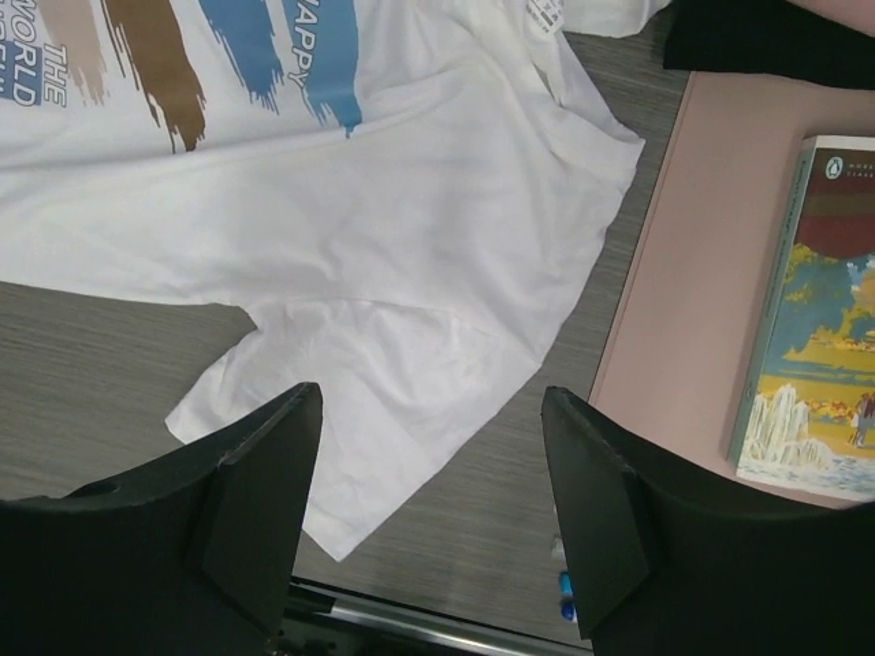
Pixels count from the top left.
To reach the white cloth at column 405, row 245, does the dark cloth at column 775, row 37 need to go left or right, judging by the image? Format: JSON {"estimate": "left"}
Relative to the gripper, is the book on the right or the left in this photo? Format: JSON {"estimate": "right"}
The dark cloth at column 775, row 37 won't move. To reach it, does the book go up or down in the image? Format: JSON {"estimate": "up"}
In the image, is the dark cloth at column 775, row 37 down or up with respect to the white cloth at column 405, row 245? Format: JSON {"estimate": "up"}
